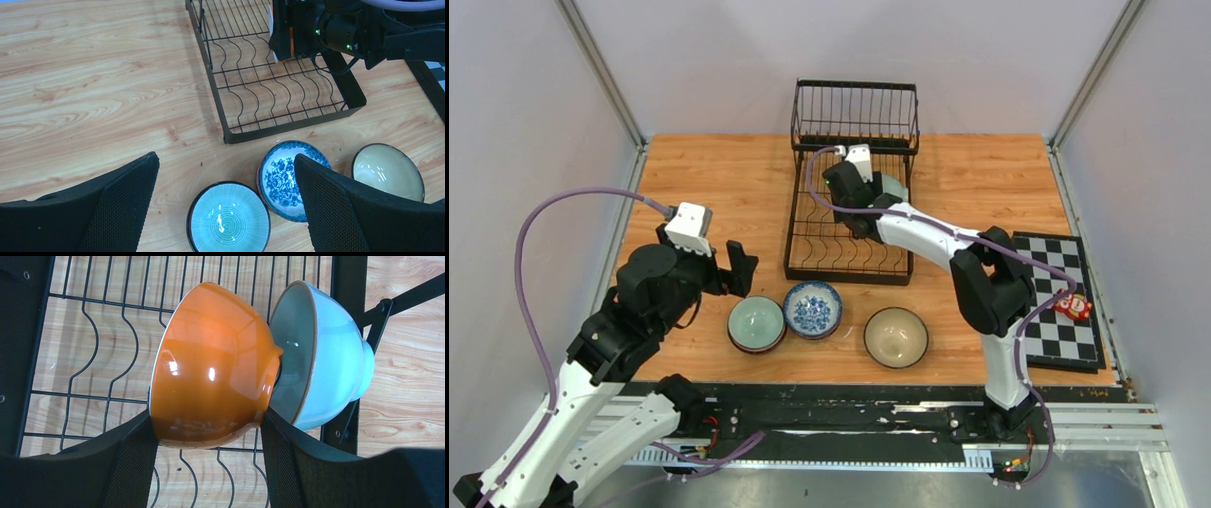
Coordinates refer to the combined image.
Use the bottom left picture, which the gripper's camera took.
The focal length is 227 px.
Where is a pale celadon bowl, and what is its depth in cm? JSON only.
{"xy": [325, 361], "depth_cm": 12.8}
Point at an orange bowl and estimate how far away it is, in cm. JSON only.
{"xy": [210, 366], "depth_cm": 11.0}
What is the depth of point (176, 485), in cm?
23.0
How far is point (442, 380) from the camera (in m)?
0.28
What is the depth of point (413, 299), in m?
0.14
